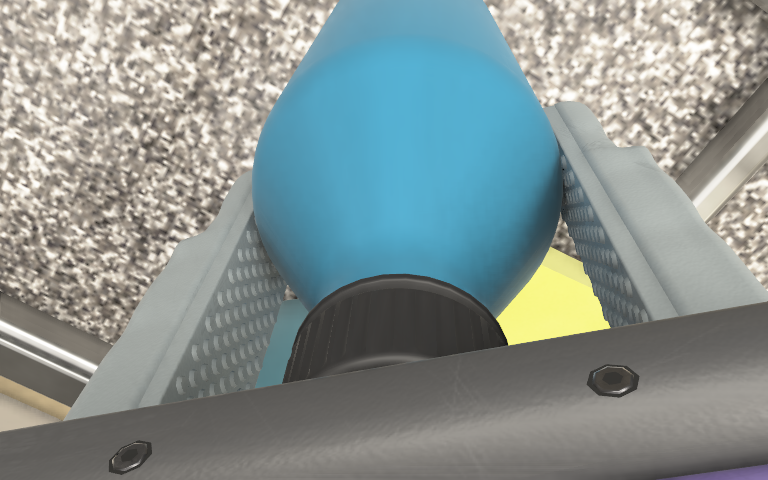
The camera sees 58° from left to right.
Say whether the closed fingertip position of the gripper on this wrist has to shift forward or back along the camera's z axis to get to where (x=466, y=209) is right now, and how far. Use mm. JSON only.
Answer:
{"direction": "back", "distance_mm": 69}

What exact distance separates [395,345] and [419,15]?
105 mm

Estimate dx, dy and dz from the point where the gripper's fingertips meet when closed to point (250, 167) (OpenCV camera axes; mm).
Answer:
(-100, -34, 297)

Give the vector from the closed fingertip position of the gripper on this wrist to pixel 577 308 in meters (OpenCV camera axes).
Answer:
(0.120, 0.061, 0.275)

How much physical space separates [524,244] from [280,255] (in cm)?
4.7

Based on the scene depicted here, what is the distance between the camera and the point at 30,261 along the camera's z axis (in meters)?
0.527

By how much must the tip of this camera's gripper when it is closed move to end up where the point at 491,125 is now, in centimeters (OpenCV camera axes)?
(1.2, -0.5, -5.5)

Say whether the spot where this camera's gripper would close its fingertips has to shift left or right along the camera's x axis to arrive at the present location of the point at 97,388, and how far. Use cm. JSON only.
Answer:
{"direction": "left", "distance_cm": 5.2}

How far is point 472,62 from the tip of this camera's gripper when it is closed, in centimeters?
5.2

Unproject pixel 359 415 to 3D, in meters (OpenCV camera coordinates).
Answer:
(-0.002, 0.018, 0.071)

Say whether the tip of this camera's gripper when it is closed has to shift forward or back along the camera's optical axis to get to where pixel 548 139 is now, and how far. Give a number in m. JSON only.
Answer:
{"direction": "back", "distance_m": 0.042}

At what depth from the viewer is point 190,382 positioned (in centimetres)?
11.3

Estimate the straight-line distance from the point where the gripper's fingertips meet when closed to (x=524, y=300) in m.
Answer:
0.282

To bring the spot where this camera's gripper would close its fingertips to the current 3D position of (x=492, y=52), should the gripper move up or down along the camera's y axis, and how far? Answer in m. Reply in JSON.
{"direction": "up", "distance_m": 0.024}

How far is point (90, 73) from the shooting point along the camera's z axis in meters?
0.456

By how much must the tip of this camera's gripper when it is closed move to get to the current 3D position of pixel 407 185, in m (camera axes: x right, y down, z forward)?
(-0.004, 0.007, -0.069)

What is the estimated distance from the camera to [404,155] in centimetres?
11.9

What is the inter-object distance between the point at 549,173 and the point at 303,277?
54 millimetres

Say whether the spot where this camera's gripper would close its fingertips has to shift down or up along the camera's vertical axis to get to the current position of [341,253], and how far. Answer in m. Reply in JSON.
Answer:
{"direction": "down", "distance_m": 0.018}

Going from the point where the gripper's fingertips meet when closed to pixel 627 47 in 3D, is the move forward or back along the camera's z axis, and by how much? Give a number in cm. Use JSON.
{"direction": "forward", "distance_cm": 24.7}
